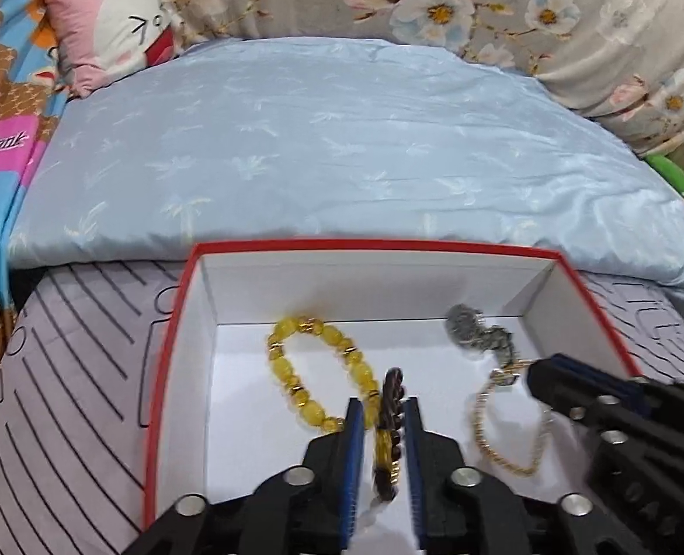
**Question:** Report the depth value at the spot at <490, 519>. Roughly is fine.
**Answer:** About 2 in.

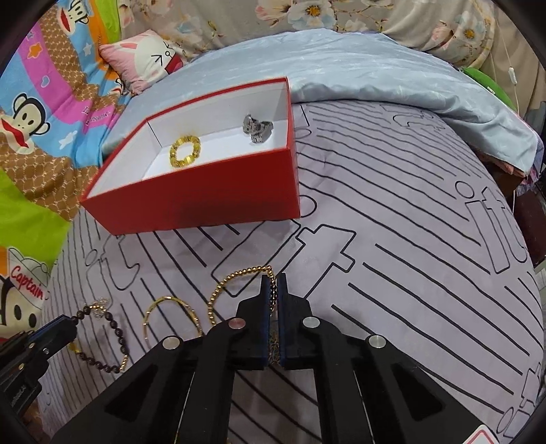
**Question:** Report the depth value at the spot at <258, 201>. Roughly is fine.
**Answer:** About 6 in.

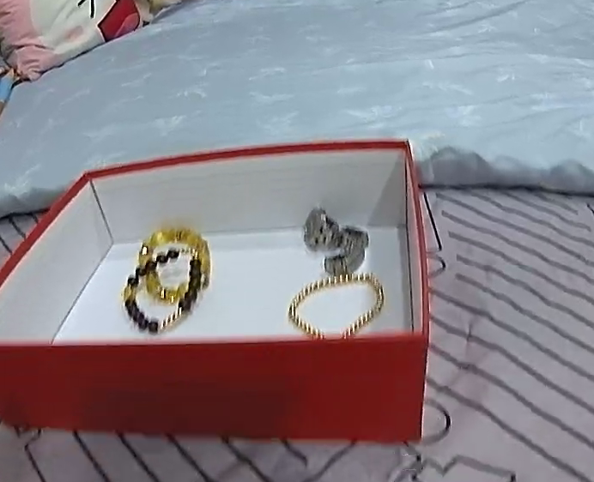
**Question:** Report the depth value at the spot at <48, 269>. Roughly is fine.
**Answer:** About 12 in.

